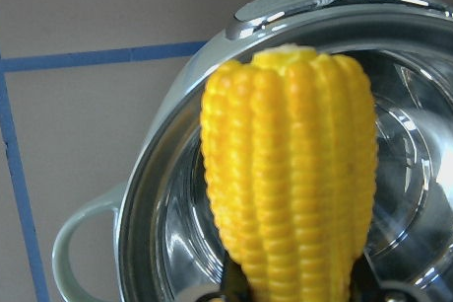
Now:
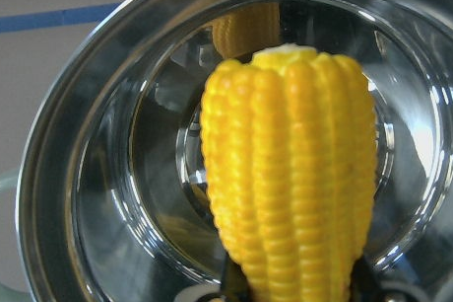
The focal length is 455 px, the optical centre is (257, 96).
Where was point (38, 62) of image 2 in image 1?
[107, 94]
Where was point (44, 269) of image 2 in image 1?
[136, 282]
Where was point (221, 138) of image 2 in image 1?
moved
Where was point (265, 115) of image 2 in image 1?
moved
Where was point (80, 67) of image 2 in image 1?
[182, 110]
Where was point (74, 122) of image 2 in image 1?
[170, 155]
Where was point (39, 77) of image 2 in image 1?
[107, 107]
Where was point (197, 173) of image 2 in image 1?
hidden
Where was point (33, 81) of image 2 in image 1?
[101, 111]
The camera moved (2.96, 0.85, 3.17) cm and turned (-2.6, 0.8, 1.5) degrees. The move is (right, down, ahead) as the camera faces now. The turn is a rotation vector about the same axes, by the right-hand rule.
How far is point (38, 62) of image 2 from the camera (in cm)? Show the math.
In image 1: (107, 94)
Lens distortion: small
With the camera's turn undone = (107, 94) rotated by (2.6, -0.8, -1.5) degrees = (99, 77)
Parallax in x = 99 - 38 = 61 px
Pixels from centre = 99 - 257 = -158 px
Depth = (focal length * move right - pixels from centre * move ahead) / parallax = (455 * 2.96 - (-158) * 3.17) / 61 = (1346.8 - (-500.86)) / 61 = 1847.66 / 61 = 30.3 cm
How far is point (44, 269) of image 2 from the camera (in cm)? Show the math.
In image 1: (136, 282)
Lens distortion: small
With the camera's turn undone = (136, 282) rotated by (2.6, -0.8, -1.5) degrees = (136, 262)
Parallax in x = 136 - 44 = 92 px
Pixels from centre = 136 - 257 = -121 px
Depth = (focal length * move right - pixels from centre * move ahead) / parallax = (455 * 2.96 - (-121) * 3.17) / 92 = (1346.8 - (-383.57)) / 92 = 1730.37 / 92 = 18.8 cm
